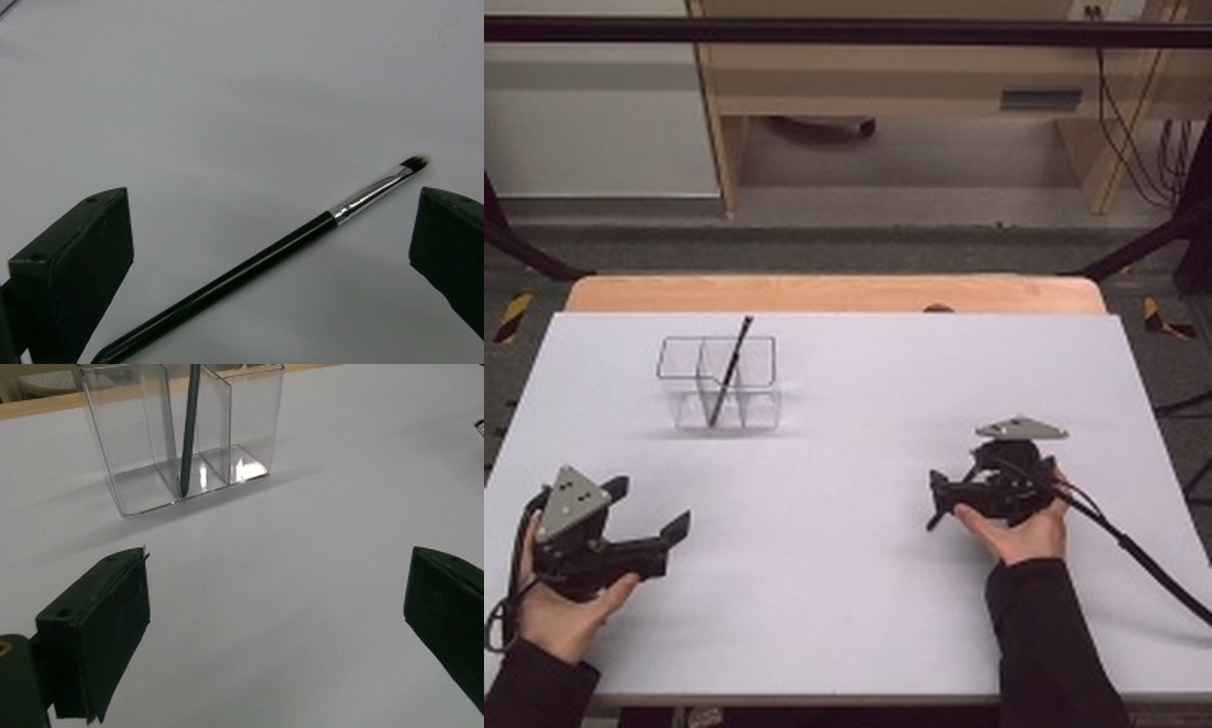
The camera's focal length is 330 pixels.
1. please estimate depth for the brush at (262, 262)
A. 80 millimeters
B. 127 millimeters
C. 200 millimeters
B
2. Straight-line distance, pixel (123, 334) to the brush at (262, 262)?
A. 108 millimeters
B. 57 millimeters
B
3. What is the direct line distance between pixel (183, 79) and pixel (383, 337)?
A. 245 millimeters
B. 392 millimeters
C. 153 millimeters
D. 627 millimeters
C
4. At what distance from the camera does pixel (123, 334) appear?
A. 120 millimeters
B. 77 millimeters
A
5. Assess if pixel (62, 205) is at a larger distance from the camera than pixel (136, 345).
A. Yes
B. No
A
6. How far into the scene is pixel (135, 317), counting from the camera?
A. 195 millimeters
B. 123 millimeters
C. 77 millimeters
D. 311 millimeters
B
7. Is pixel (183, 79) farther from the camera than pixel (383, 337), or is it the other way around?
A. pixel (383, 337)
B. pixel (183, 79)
B
